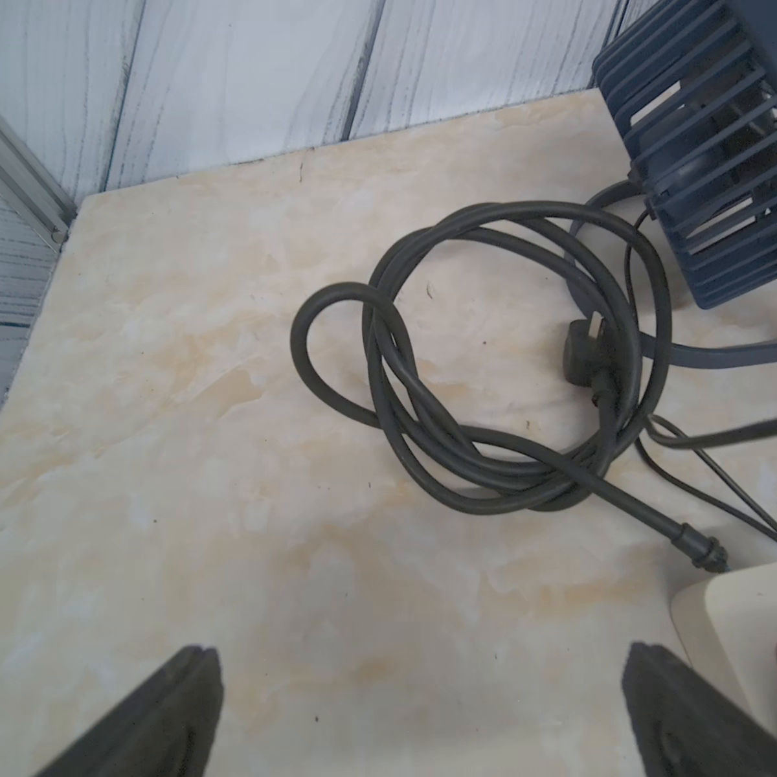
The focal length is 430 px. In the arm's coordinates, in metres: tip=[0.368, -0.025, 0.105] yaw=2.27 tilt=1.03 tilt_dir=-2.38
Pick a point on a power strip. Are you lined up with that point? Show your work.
Power strip: pixel (748, 625)
Going straight down, the gripper lands at: (433, 675)
Error right in the image ≈ 0.110 m
Error up in the image ≈ 0.012 m
Image right, in the arm's axes = (cos(yaw), sin(yaw)) = (cos(2.27), sin(2.27)) = (-0.644, 0.765)
Image up, in the arm's axes = (-sin(yaw), cos(yaw)) = (-0.765, -0.644)
Move = error right × image right + error up × image up = 0.110 × (-0.644, 0.765) + 0.012 × (-0.765, -0.644) = (-0.080, 0.076) m
Goal = tip + move = (0.368, -0.025) + (-0.080, 0.076) = (0.288, 0.051) m
Distance to move = √((-0.080)² + 0.076²) = 0.110 m
Lined up (within 0.02 m)? 0.110 ≥ 0.02, so no
